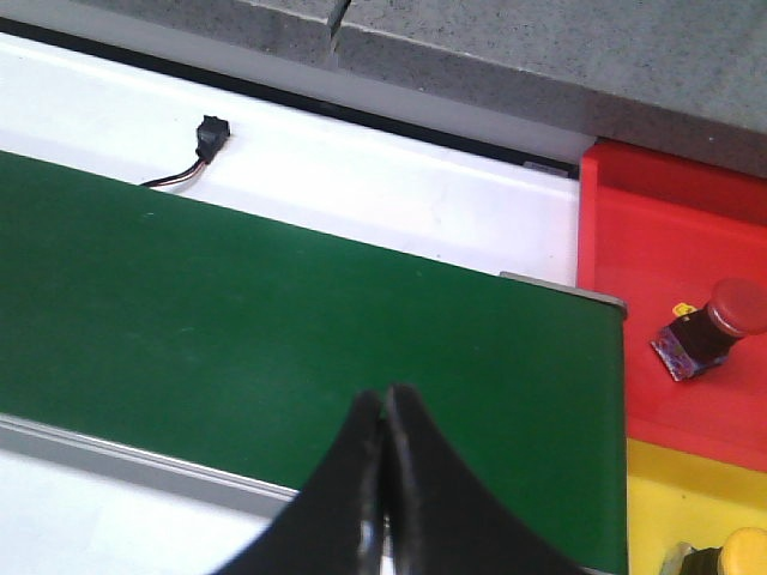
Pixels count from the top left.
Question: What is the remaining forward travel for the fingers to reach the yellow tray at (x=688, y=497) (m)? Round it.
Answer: 0.19 metres

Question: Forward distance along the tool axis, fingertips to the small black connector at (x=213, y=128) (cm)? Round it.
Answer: 38 centimetres

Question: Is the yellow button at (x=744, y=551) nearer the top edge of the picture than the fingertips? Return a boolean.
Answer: false

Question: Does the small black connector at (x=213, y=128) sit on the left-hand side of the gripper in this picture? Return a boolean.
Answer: true

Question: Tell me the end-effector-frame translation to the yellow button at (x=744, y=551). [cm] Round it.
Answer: 16 centimetres to the right, 14 centimetres down, 11 centimetres forward

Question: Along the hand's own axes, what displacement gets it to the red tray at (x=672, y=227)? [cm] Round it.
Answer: 23 centimetres to the right, 6 centimetres down, 37 centimetres forward

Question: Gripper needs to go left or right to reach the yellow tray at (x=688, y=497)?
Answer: right

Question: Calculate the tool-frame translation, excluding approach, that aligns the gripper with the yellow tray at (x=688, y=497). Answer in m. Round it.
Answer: 0.18 metres to the right, 0.18 metres down

